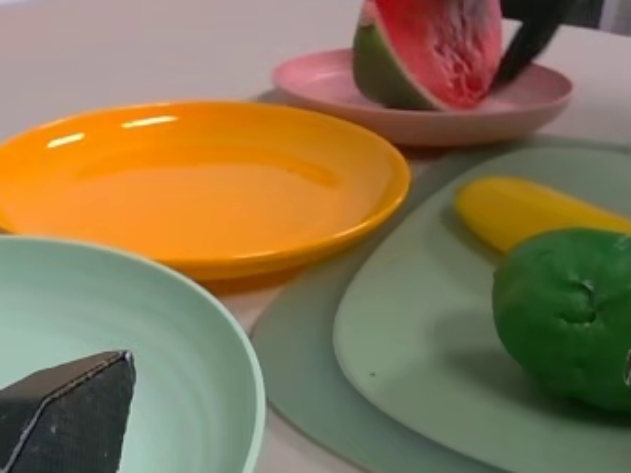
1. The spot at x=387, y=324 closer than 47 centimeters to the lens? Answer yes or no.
yes
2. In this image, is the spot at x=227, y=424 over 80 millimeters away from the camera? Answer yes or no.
yes
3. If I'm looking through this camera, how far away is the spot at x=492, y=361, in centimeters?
22.9 centimeters
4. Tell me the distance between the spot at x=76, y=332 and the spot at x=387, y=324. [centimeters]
10.3 centimeters
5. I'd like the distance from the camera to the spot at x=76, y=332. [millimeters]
232 millimeters
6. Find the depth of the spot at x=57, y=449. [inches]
2.9 inches
